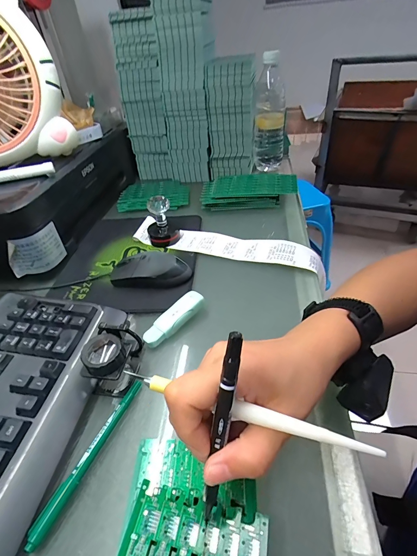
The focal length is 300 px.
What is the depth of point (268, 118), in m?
0.628
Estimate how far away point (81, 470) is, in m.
0.259
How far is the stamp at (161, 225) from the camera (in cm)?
50.0
